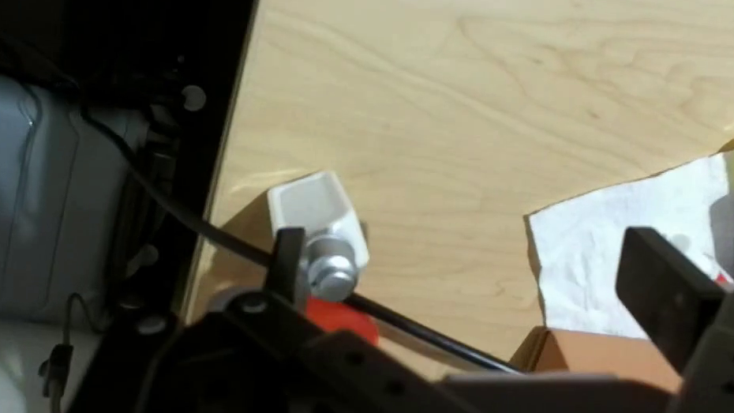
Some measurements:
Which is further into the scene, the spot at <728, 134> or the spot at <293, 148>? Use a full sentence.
As for the spot at <728, 134> and the spot at <293, 148>, the farther away is the spot at <728, 134>.
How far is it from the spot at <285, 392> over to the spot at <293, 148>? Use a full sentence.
Going straight from the spot at <285, 392> to the spot at <293, 148> covers 163 millimeters.
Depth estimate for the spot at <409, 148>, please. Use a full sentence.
Looking through the camera, the spot at <409, 148> is about 261 millimeters away.
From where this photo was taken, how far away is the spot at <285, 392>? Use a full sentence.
The spot at <285, 392> appears at a camera distance of 98 millimeters.
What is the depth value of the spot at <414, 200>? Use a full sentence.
The spot at <414, 200> has a depth from the camera of 272 millimeters.
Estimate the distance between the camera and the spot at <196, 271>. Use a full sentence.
The distance between the lens and the spot at <196, 271> is 265 millimeters.
